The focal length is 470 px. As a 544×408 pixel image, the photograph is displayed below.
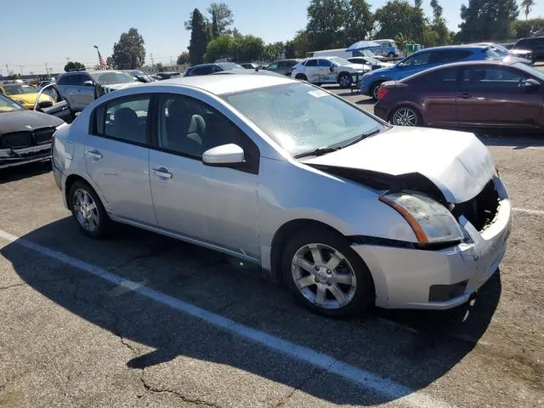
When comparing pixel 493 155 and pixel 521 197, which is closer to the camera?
pixel 521 197

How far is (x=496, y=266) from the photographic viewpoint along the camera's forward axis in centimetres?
318

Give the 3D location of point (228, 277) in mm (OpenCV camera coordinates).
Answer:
(-380, 638, 4043)

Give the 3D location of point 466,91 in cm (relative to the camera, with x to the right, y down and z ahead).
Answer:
(369, -214, 885)

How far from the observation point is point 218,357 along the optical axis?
2.98m

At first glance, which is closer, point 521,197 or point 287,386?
point 287,386

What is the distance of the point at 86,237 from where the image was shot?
5.18m

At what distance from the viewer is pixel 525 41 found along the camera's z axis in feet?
98.7

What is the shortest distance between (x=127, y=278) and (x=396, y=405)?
2.61 metres

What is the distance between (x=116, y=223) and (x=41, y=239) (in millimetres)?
994

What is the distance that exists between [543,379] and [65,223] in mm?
5178

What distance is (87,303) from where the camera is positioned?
3.76m

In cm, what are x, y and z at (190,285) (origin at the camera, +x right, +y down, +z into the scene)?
(-69, 69, 396)

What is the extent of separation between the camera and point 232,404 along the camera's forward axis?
2.57 m

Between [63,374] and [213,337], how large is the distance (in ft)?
3.16

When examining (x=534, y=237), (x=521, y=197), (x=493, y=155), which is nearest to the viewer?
(x=534, y=237)

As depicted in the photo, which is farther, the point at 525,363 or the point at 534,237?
the point at 534,237

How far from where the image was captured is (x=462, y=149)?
3.49 m

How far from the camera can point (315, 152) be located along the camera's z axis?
3424 mm

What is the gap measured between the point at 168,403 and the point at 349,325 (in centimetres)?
128

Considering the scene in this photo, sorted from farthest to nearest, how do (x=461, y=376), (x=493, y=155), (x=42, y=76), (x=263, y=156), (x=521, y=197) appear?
(x=42, y=76) → (x=493, y=155) → (x=521, y=197) → (x=263, y=156) → (x=461, y=376)

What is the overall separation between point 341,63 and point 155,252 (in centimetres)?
2139

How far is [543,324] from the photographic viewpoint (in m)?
3.05
